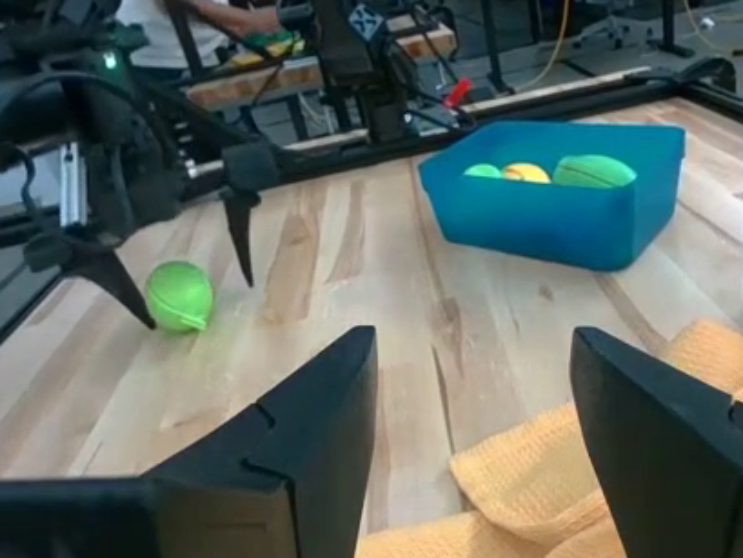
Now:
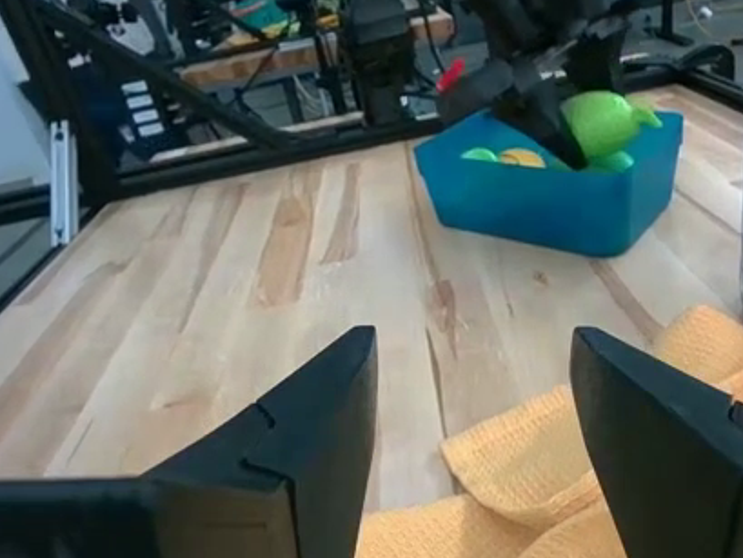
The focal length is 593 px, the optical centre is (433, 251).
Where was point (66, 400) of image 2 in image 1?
[76, 421]
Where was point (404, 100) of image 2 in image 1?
[407, 117]
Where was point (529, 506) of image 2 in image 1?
[537, 522]
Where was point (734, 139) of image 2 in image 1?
[737, 151]
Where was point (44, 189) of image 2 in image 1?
[53, 210]
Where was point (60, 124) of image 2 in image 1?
[70, 146]
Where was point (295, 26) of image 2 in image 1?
[299, 44]
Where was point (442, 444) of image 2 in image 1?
[450, 461]
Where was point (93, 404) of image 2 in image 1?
[103, 424]
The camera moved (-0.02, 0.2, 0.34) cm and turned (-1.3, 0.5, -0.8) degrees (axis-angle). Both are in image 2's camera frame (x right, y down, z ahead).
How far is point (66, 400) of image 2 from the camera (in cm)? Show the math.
Same point in image 1: (76, 421)
Lens distortion: small
Without the rotation = (76, 421) rotated by (1.3, -0.5, 0.8) degrees = (69, 402)
Disparity in x = 69 - 66 = 3 px, too small to triangulate
Depth ≈ 38.0 cm
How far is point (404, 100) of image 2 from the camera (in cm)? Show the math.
Same point in image 1: (407, 117)
Lens distortion: small
Without the rotation = (407, 117) rotated by (1.3, -0.5, 0.8) degrees = (404, 102)
Disparity in y = 102 - 100 = 2 px, too small to triangulate
Depth ≈ 74.5 cm
